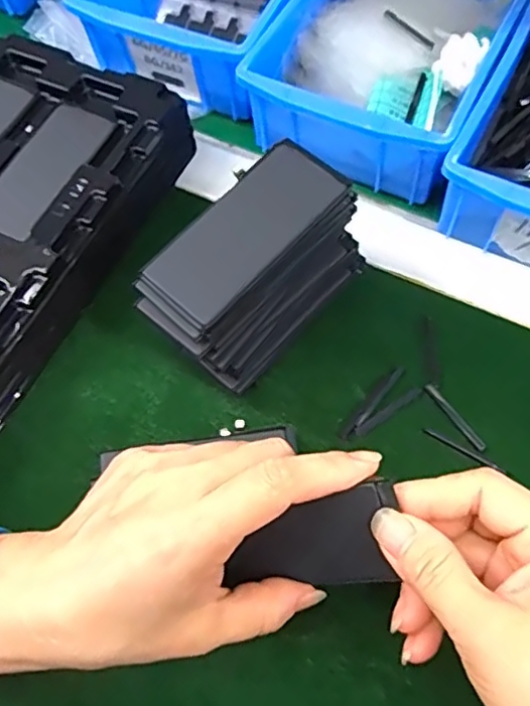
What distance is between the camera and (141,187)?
14.41 inches

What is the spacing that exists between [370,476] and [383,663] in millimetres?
101

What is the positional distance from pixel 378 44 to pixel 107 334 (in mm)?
260

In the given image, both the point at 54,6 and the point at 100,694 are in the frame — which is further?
the point at 54,6

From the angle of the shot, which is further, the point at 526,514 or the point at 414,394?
the point at 414,394

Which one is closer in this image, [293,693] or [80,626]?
[80,626]

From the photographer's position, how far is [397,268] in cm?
35.9

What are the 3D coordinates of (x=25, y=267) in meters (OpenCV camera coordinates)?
(-0.129, -0.046, 0.328)

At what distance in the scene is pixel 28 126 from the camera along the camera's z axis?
1.238 ft

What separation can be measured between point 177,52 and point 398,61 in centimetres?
14.5

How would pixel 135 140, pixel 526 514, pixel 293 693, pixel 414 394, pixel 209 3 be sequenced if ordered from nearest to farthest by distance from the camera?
pixel 526 514, pixel 293 693, pixel 414 394, pixel 135 140, pixel 209 3

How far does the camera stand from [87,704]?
0.271 metres

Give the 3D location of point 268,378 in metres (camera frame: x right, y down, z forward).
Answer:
(0.002, 0.014, 0.334)

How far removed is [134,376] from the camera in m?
0.342

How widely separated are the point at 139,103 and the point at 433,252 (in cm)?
20.0

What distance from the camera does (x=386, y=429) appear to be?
0.317 meters

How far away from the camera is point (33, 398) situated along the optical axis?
1.124ft

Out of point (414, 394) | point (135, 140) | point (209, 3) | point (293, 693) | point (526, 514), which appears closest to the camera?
point (526, 514)

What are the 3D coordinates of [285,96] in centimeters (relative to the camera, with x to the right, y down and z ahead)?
(1.2, -14.5, 34.2)

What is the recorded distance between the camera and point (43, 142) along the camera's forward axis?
373 millimetres

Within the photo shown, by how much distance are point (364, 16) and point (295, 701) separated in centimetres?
40.3

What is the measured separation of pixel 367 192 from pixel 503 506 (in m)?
0.230

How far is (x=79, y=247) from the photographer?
1.115ft
